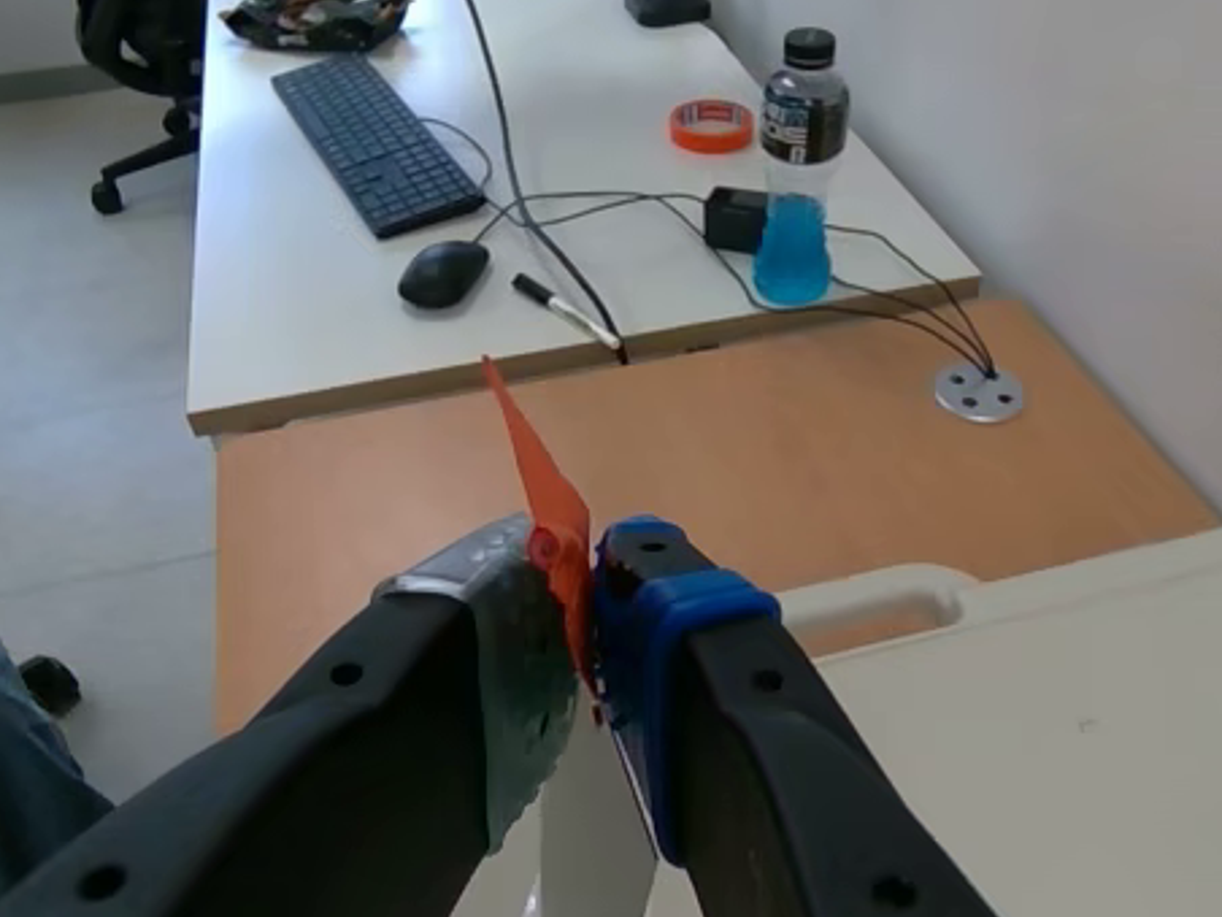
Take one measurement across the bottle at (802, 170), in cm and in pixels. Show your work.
Actual size ≈ 22.1 cm
Opposite edges: (797, 305), (808, 29)
Apparent size = sqrt((808 - 797)^2 + (305 - 29)^2) = 276 px
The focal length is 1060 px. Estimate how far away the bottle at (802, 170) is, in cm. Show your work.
Depth = focal length * actual size / apparent size = 1060 * 22.1 / 276 = 84.9 cm
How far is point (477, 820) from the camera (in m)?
0.107
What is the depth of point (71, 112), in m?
2.690
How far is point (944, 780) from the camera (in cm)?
36.4
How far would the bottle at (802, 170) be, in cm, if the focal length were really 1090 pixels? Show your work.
Depth = focal length * actual size / apparent size = 1090 * 22.1 / 276 = 87.3 cm
